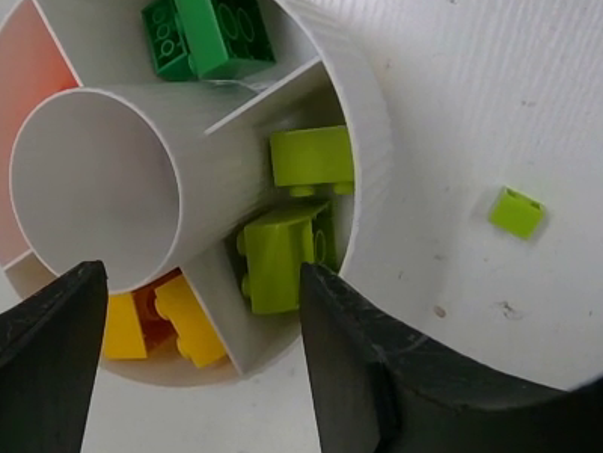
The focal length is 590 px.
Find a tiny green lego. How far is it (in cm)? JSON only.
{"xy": [516, 215], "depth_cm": 22.2}
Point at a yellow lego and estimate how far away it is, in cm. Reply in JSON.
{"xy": [198, 343], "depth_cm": 20.3}
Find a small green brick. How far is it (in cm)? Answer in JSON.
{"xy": [172, 61], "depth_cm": 23.0}
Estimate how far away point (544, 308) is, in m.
0.237
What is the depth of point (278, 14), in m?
0.237
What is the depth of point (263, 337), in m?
0.204
